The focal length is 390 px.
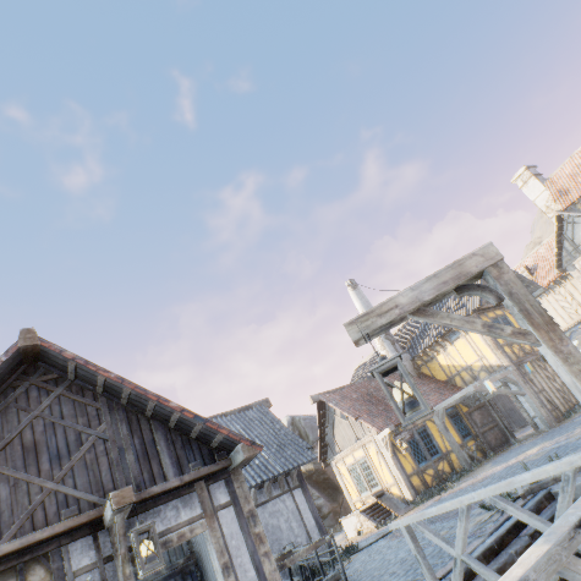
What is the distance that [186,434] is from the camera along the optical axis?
7.07 m

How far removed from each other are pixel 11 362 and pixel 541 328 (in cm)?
725

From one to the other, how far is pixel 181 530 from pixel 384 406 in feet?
42.6

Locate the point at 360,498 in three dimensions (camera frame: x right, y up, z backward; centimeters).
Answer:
(316, -940, -1704)

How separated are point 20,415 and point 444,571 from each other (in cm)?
710

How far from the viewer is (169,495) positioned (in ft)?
21.6

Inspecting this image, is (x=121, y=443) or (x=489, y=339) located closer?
(x=121, y=443)

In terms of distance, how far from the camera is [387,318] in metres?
3.43

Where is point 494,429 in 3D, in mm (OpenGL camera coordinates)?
(9695, -6666, -17798)

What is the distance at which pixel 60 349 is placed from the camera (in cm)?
654

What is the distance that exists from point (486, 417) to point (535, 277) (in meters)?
14.8

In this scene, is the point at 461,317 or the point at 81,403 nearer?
the point at 461,317

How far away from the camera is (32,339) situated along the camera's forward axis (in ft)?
21.2

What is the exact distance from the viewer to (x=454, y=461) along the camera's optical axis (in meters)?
16.5

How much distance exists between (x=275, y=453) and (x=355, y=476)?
6194 mm

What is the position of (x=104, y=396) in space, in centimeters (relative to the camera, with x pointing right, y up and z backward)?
(-324, -190, -695)

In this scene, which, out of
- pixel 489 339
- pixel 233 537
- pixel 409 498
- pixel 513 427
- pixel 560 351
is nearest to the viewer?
pixel 560 351

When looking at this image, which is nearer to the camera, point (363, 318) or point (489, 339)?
point (363, 318)

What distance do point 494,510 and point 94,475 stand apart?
7.77 meters

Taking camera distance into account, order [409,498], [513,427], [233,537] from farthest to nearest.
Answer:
[513,427] → [409,498] → [233,537]

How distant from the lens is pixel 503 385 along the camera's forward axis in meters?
17.6

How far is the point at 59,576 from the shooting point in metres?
5.46

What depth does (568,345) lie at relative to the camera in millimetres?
2962
